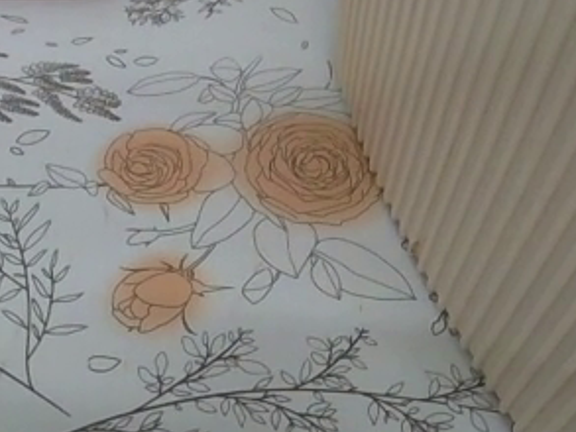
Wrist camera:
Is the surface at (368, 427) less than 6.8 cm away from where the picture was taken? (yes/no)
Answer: No
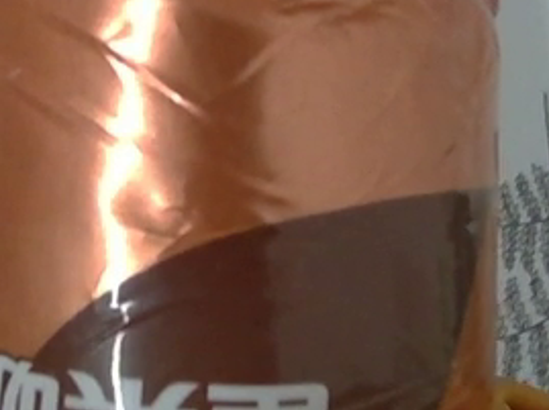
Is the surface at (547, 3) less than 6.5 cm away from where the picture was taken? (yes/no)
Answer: No
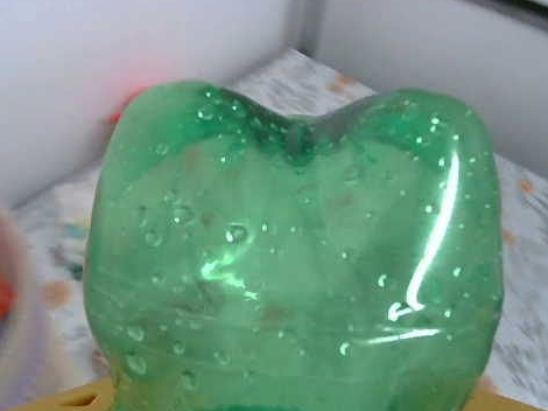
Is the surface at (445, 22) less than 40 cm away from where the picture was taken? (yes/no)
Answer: No
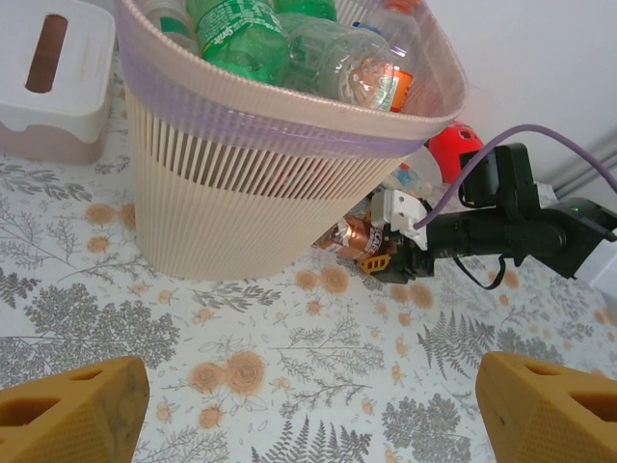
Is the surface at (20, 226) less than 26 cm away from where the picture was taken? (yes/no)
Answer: No
